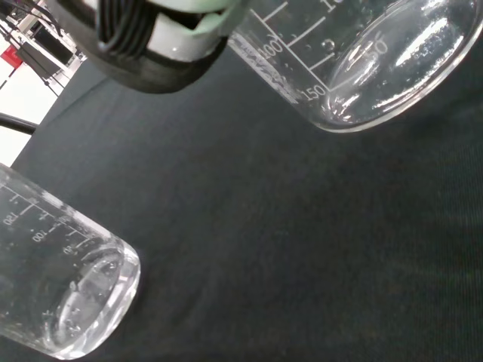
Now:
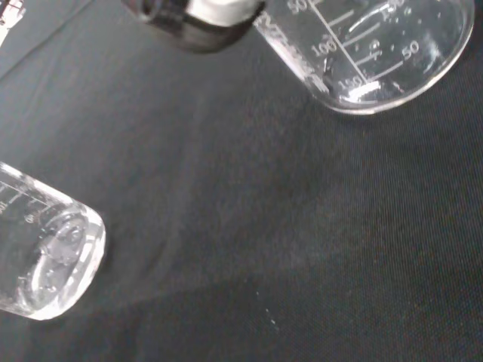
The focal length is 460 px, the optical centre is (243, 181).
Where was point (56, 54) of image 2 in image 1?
[120, 89]
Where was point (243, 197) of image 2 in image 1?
[290, 251]
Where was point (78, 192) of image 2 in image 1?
[121, 227]
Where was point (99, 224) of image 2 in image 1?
[134, 263]
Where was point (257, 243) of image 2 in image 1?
[302, 308]
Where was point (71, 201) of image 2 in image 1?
[109, 236]
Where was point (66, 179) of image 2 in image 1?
[111, 211]
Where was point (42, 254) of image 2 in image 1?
[72, 291]
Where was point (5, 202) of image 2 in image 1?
[45, 231]
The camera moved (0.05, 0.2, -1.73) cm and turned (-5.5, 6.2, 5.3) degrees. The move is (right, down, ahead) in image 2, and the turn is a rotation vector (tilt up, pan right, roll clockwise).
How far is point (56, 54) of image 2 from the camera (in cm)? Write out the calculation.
Match in image 1: (120, 89)
Lens distortion: small
With the camera's turn undone = (120, 89) rotated by (5.5, -6.2, -5.3) degrees = (50, 53)
Shift in x = 50 - 56 = -6 px, too small to triangulate
Depth by eye ≈ 48.1 cm
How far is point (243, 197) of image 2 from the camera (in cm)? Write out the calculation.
Match in image 1: (290, 251)
Lens distortion: small
With the camera's turn undone = (290, 251) rotated by (5.5, -6.2, -5.3) degrees = (244, 204)
Shift in y = 204 - 197 = 7 px, too small to triangulate
Depth by eye ≈ 19.3 cm
